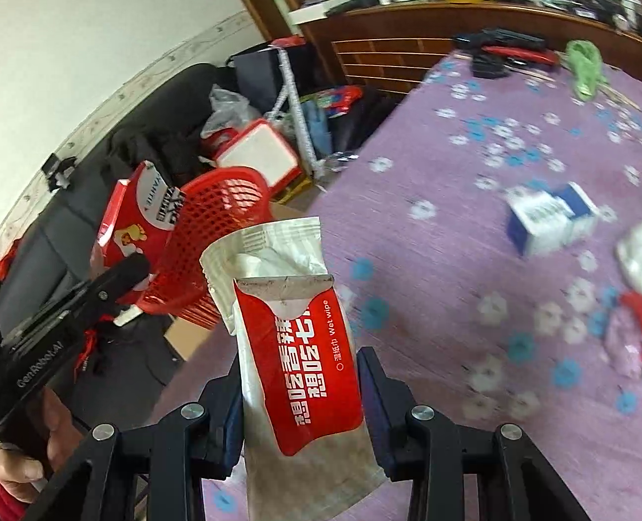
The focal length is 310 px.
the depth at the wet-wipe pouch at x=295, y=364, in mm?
about 96 millimetres
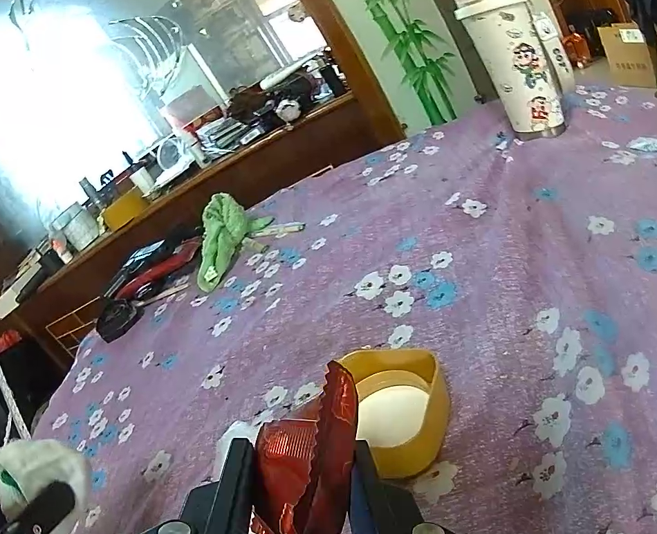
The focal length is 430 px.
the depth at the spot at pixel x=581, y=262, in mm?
about 244 millimetres
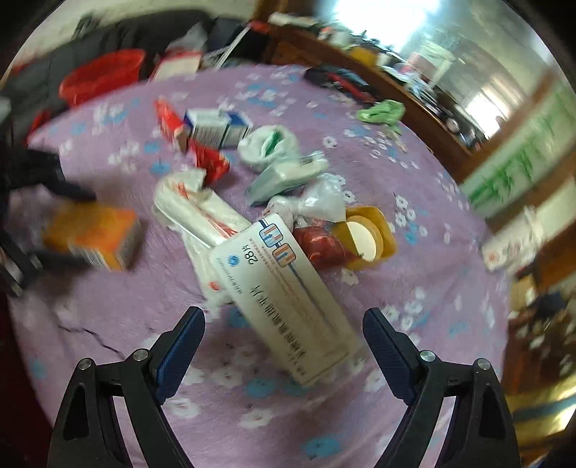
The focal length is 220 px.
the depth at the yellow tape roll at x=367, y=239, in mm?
about 248 millimetres
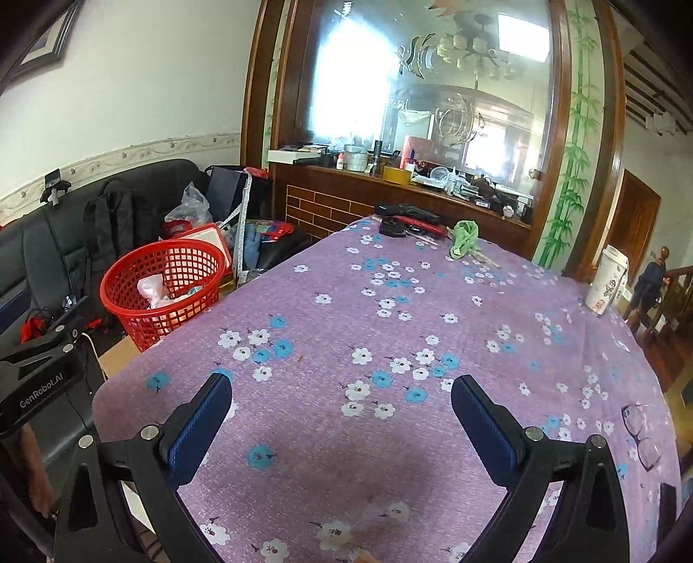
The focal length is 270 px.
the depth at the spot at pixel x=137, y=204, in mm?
about 666 millimetres
